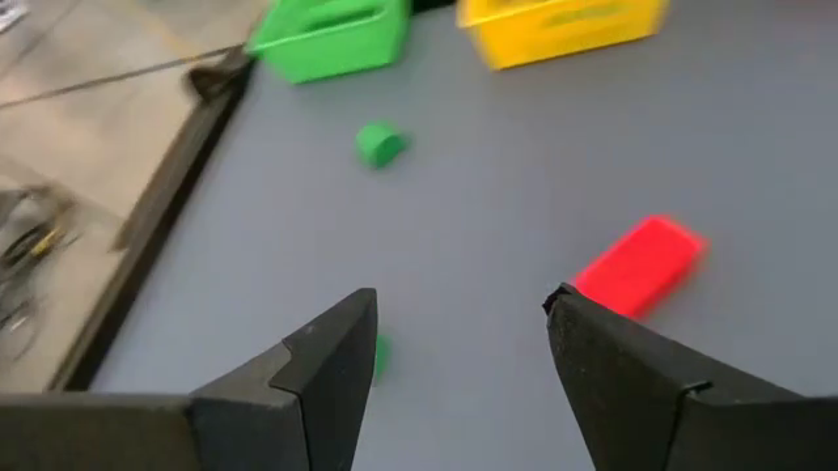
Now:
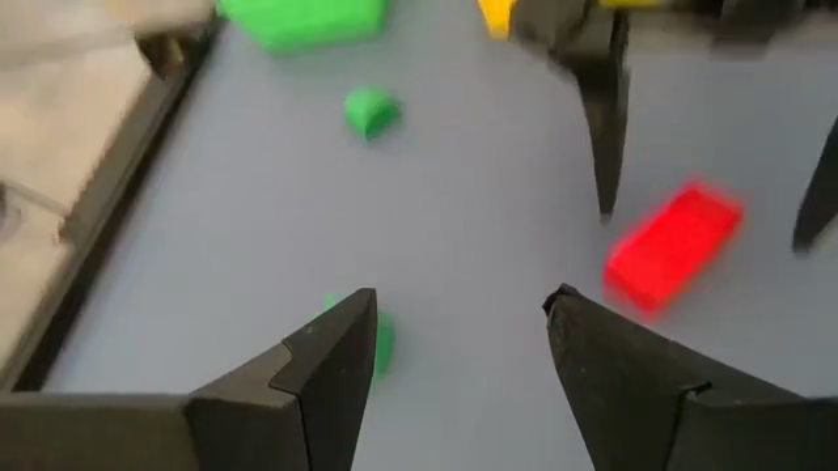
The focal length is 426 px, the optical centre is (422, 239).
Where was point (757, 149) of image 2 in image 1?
[730, 179]
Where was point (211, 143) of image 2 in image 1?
[242, 168]
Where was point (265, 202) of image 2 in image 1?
[285, 222]
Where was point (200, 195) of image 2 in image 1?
[230, 215]
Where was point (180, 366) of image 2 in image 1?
[205, 367]
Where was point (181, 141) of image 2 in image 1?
[216, 167]
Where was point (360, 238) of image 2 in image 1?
[365, 257]
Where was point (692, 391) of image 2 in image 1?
on the gripper
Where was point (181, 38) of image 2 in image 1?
[220, 74]
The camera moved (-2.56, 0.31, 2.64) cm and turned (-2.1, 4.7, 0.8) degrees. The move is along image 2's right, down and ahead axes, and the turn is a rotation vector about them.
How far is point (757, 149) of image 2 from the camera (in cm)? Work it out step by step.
Match in image 1: (730, 179)
Lens distortion: small
Corrected for the turn = (730, 179) rotated by (2.1, -4.7, -0.8) degrees = (680, 163)
Shift in x = 680 − 757 = -77 px
Pixels from centre = 680 − 422 = 258 px
Depth = (focal length × move right − pixels from centre × move ahead) ÷ shift = (426 × (-2.56) − 258 × 2.64) ÷ (-77) = (-1090.56 − 681.12) ÷ (-77) = -1771.68 ÷ (-77) = 23.0 cm
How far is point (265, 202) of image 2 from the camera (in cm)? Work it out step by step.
Match in image 1: (285, 222)
Lens distortion: small
Corrected for the turn = (285, 222) rotated by (2.1, -4.7, -0.8) degrees = (245, 208)
Shift in x = 245 − 265 = -20 px
Pixels from centre = 245 − 422 = -177 px
Depth = (focal length × move right − pixels from centre × move ahead) ÷ shift = (426 × (-2.56) − (-177) × 2.64) ÷ (-20) = (-1090.56 − (-467.28)) ÷ (-20) = -623.28 ÷ (-20) = 31.2 cm
